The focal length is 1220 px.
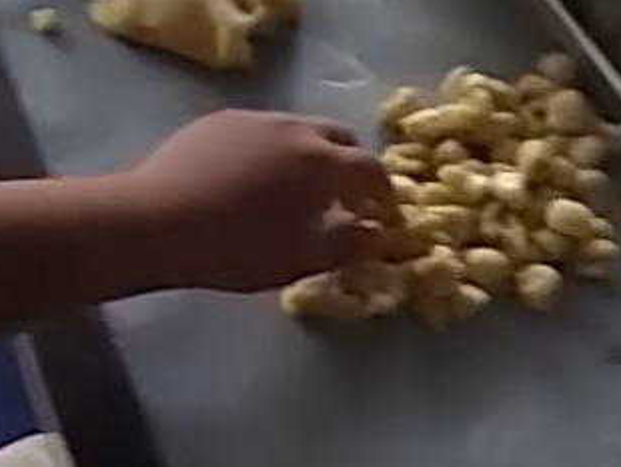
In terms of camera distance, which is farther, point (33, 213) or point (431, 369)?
point (431, 369)

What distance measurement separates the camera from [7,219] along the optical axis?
545 millimetres

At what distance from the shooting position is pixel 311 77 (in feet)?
2.397

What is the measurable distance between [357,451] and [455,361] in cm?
7.3

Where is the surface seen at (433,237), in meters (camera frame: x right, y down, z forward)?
(0.065, 0.002, 0.644)

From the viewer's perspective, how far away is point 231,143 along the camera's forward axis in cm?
58.7

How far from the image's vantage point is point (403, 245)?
64.3 cm

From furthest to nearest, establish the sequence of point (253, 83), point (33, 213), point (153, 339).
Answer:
point (253, 83) > point (153, 339) > point (33, 213)

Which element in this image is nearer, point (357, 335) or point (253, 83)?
point (357, 335)

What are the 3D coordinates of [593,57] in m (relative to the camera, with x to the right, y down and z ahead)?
(0.167, -0.104, 0.709)

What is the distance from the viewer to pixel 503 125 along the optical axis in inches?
27.39

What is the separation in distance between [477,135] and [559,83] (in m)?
0.067

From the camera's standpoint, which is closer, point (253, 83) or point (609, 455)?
point (609, 455)

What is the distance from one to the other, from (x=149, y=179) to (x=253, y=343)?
0.336 ft

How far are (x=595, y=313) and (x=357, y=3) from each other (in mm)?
262

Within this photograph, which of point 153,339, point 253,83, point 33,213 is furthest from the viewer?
point 253,83

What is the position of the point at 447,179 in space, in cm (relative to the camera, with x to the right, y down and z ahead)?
(7.5, -3.0, 66.7)

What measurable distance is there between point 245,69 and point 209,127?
126 mm

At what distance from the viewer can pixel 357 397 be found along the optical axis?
0.604m

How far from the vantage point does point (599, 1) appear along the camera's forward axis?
2.444 feet

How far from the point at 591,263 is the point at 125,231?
0.843 feet

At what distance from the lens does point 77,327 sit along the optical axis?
0.584m

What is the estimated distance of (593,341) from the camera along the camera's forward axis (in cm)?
63.0
